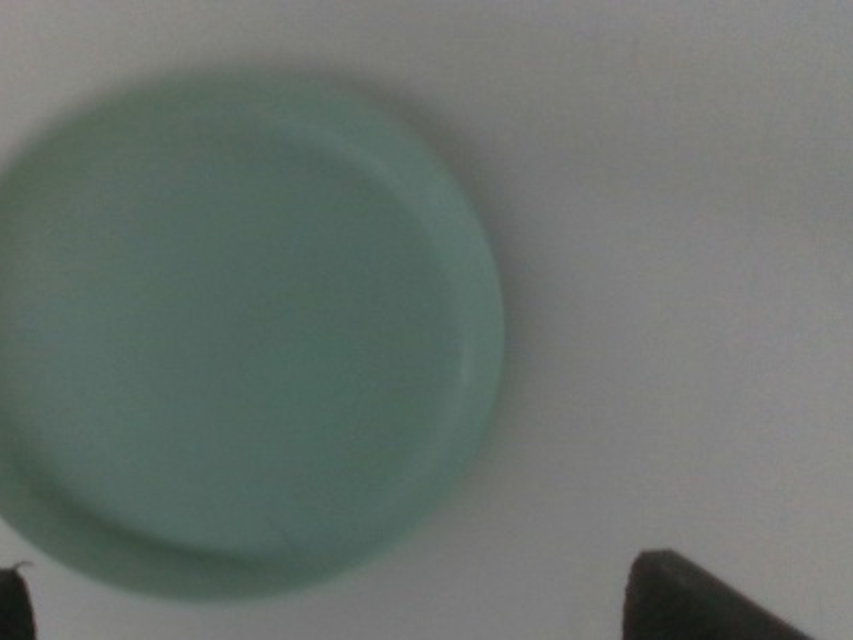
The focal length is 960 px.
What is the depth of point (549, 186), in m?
0.350
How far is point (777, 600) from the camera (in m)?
0.316
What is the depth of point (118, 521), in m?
0.316
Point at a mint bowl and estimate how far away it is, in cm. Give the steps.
Position in the image: (218, 351)
Edges: (199, 73), (234, 597)
Size in the image = √((234 - 199)² + (597 - 73)²) = 525 px
Real size ≈ 18.9 cm
Depth = focal length × real size / size in the image = 960 × 18.9 / 525 = 34.6 cm
